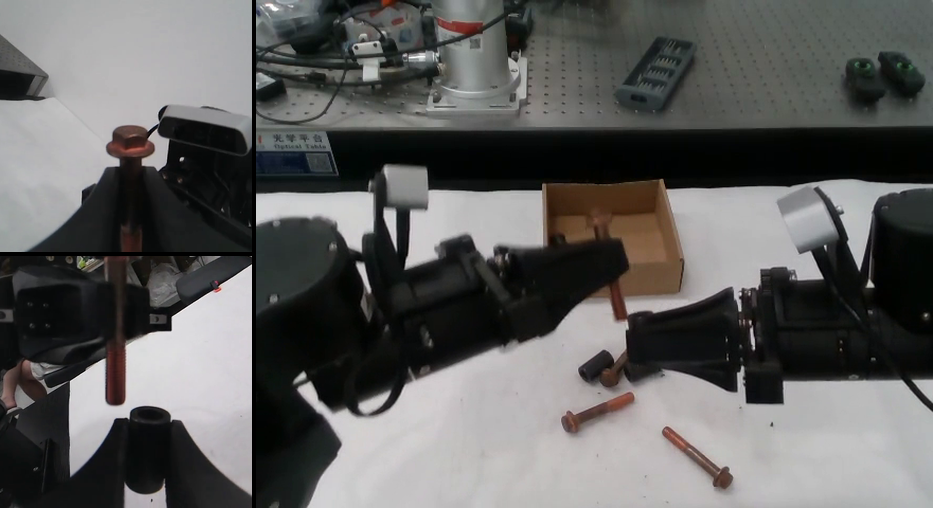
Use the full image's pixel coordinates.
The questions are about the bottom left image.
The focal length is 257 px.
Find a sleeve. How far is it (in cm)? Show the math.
Position in the image: (148, 455)
Endpoints: (146, 494), (149, 406)
Span in pixels = √((149 − 146)² + (494 − 406)²) = 88 px
Actual span ≈ 3.6 cm
Distance = focal length × actual span ÷ span in pixels = 257 × 3.6 ÷ 88 = 10.5 cm
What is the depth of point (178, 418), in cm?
37.6
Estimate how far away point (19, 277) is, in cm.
12.3
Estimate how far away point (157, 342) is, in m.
0.593
